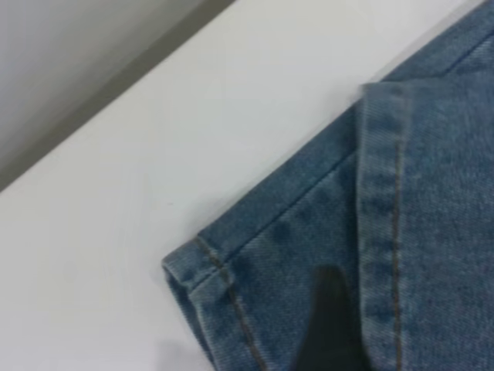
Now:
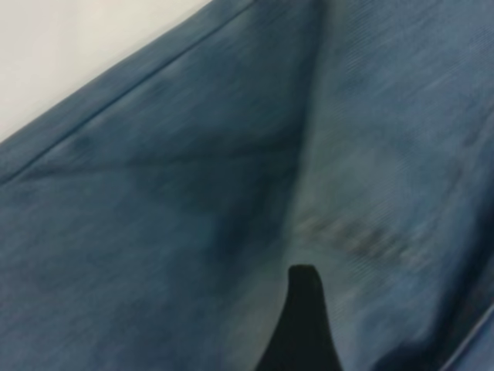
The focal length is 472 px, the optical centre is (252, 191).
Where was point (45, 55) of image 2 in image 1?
[317, 63]
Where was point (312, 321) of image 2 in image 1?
on the gripper
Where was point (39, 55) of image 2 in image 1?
[311, 63]
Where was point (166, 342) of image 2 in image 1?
[447, 350]
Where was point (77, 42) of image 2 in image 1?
[347, 51]
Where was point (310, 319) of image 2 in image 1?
on the gripper
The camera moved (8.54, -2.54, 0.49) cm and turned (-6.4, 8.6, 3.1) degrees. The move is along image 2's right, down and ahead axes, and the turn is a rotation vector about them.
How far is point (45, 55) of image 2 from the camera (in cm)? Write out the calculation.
Same point in image 1: (317, 63)
Lens distortion: small
Without the rotation = (317, 63) rotated by (6.4, -8.6, -3.1) degrees = (238, 4)
Shift in x = 238 - 45 = 193 px
Pixels from centre = 238 - 252 = -14 px
Depth = (focal length * move right - pixels from centre * move ahead) / shift = (472 * 8.54 - (-14) * 0.49) / 193 = (4030.88 - (-6.86)) / 193 = 4037.74 / 193 = 20.9 cm
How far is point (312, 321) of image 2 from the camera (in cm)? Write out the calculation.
Same point in image 1: it moves with the camera, so can't triangulate
Depth by eye ~ 9.7 cm
